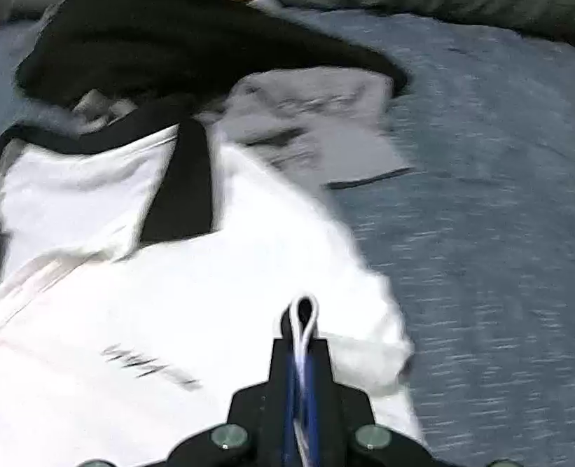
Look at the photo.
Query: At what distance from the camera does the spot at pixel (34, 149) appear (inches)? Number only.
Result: 13.1
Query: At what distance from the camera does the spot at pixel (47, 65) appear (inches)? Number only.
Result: 14.7
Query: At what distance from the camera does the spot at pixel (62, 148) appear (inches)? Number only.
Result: 13.3
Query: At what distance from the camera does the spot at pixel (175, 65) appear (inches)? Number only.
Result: 13.5
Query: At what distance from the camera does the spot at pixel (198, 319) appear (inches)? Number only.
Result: 9.3
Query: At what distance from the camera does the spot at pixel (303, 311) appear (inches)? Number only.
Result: 4.9
